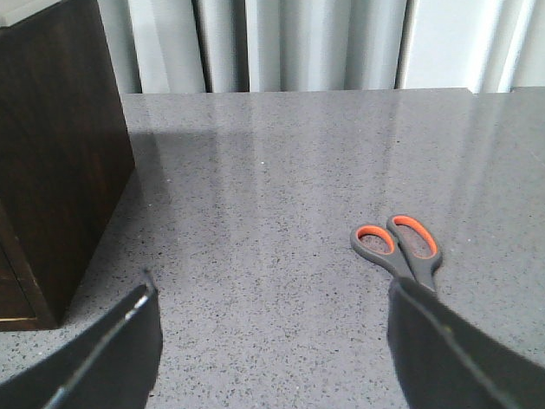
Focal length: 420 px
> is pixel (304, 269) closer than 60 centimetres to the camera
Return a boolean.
True
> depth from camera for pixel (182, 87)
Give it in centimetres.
About 72.8 centimetres.
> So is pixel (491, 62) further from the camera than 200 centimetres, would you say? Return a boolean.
False
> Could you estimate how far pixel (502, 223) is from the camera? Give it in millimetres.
Roughly 433 millimetres.
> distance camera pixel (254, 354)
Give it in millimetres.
Depth: 316 millimetres.
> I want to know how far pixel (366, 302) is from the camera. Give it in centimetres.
Estimated at 35.3 centimetres.
